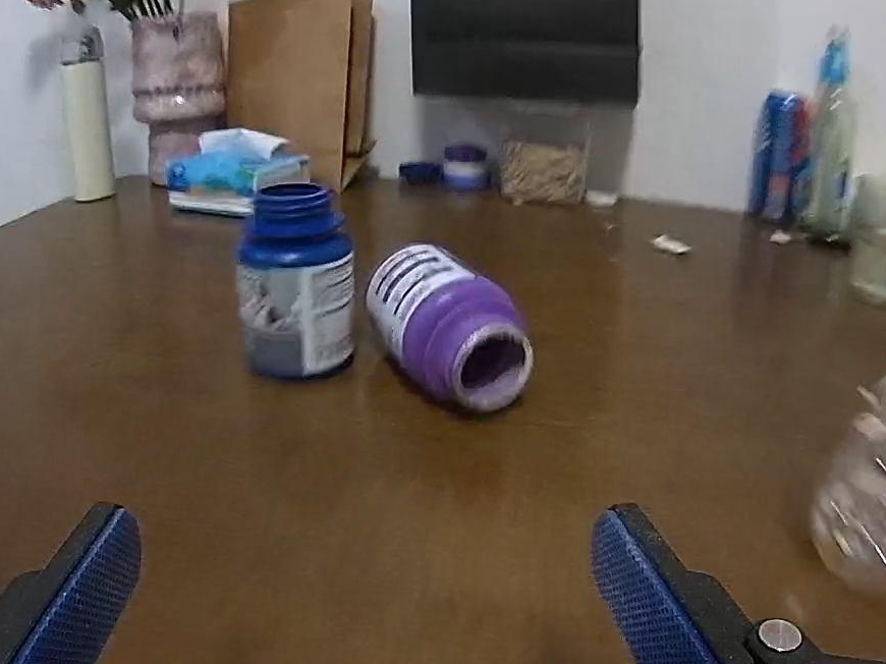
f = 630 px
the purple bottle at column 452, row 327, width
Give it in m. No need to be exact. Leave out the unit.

0.06

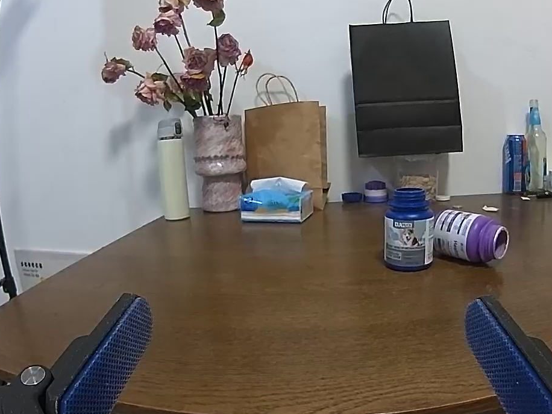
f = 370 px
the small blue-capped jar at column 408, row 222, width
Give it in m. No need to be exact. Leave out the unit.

0.06

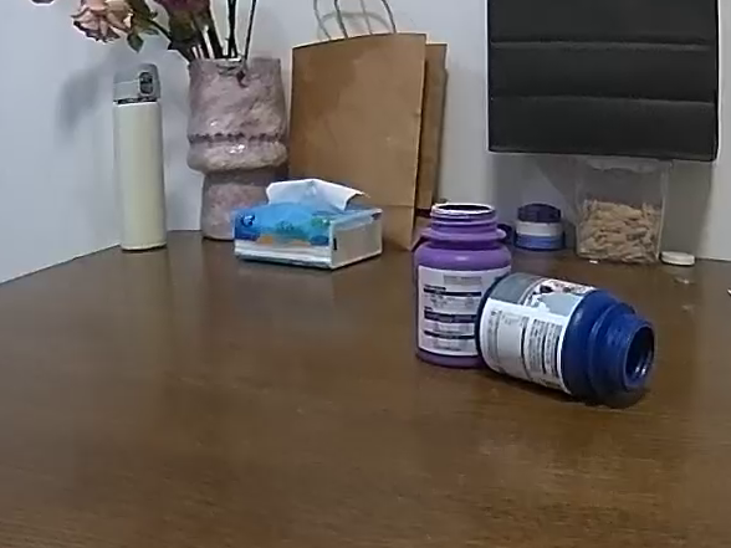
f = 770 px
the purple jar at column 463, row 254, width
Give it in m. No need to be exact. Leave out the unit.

0.05

